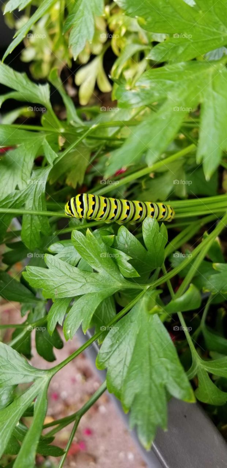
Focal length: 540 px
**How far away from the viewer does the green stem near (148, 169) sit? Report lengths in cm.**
24.2 cm from the camera.

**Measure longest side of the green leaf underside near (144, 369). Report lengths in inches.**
My estimate is 1.8 in.

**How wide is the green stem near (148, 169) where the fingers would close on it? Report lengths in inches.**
0.1 in wide.

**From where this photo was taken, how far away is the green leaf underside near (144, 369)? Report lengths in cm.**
I'd say 17.5 cm.

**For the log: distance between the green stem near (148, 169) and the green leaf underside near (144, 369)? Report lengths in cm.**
Roughly 9.9 cm in a straight line.

